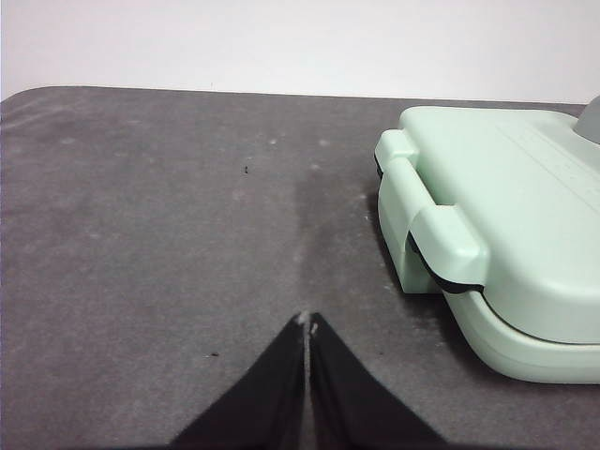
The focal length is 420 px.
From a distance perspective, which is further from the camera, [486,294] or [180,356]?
[180,356]

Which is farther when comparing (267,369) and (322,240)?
(322,240)

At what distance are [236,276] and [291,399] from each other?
0.736 feet

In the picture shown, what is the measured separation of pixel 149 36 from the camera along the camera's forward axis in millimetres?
635

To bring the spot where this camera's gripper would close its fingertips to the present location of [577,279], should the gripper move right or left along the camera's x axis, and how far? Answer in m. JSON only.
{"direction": "right", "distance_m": 0.122}

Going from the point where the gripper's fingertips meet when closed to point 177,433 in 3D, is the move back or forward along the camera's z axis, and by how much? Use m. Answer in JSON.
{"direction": "forward", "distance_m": 0.087}

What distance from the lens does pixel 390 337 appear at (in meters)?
0.269

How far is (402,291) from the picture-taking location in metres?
0.307

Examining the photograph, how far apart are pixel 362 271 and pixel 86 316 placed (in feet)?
0.623

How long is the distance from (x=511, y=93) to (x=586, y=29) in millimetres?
140

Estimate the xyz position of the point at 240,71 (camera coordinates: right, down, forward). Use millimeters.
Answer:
(-105, -243, 673)

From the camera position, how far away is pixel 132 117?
0.564 meters

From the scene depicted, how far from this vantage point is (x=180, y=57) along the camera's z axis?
0.654m

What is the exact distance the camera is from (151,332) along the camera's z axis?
0.263 meters

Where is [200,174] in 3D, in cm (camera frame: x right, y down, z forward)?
(-11.0, -5.2, 43.9)

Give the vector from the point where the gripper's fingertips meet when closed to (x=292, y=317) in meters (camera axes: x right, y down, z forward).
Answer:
(-0.010, 0.030, 0.152)

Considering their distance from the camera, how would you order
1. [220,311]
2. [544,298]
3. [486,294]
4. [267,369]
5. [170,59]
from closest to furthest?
[267,369] < [544,298] < [486,294] < [220,311] < [170,59]

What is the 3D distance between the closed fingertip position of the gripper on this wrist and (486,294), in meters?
0.133

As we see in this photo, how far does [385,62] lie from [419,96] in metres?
0.084

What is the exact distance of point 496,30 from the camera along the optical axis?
0.668 metres

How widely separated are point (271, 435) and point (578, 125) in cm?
37.7

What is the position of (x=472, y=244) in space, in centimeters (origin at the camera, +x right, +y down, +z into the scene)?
(8.7, 1.0, 22.4)

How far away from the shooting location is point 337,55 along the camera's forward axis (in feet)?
2.202

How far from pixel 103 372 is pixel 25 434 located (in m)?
0.044

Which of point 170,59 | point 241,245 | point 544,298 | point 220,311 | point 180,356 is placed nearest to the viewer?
point 544,298

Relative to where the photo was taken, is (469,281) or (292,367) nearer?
(292,367)

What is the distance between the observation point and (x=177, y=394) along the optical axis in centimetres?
22.8
